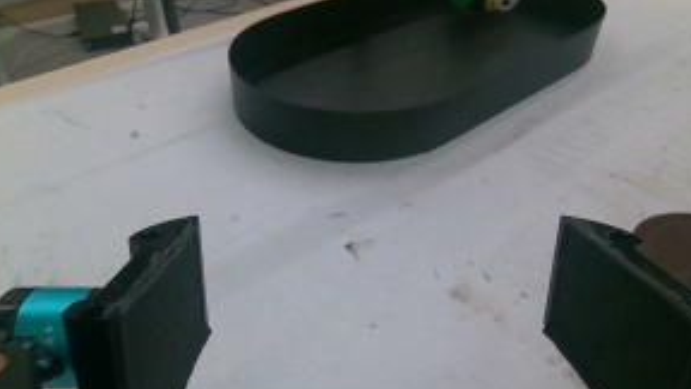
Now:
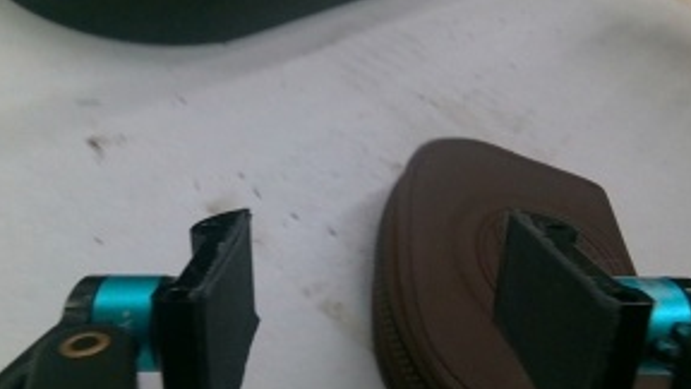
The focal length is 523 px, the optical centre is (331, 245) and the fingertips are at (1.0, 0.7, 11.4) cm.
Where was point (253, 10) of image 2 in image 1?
[449, 122]
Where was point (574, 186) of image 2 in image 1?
out of view
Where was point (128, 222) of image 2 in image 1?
[391, 309]
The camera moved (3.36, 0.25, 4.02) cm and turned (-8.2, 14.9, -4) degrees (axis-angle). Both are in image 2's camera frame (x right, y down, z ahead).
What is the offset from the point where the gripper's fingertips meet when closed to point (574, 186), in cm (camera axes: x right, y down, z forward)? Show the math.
In image 1: out of view, so can't triangulate
Depth by eye ~ 18.8 cm
Right of the camera = (x - centre x) * depth / focal length = (574 - 331) * 18.8 / 523 = 8.7 cm
Down from the camera = (y - centre y) * depth / focal length = (186 - 245) * 18.8 / 523 = -2.1 cm
Offset = (right, down, depth) - fingertips = (8.7, -2.1, 18.8) - (1.0, 0.7, 11.4) = (7.7, -2.8, 7.4) cm
Would closing now pinch that exact spot? no
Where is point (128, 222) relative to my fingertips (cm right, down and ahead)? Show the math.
In image 1: (391, 309)
Lens distortion: small
Without the rotation = (391, 309) rotated by (8.2, -14.9, 4) degrees = (252, 233)
Shift in x = 252 - 128 = 124 px
Pixels from centre = 252 - 331 = -79 px
Depth = (focal length * move right - pixels from centre * move ahead) / shift = (523 * 3.36 - (-79) * 4.02) / 124 = (1757.28 - (-317.58)) / 124 = 2074.86 / 124 = 16.7 cm
Right of the camera = (x - centre x) * depth / focal length = (128 - 331) * 16.7 / 523 = -6.5 cm
Down from the camera = (y - centre y) * depth / focal length = (222 - 245) * 16.7 / 523 = -0.7 cm
Offset = (right, down, depth) - fingertips = (-6.5, -0.7, 16.7) - (1.0, 0.7, 11.4) = (-7.5, -1.4, 5.3) cm
Would closing now pinch that exact spot? no
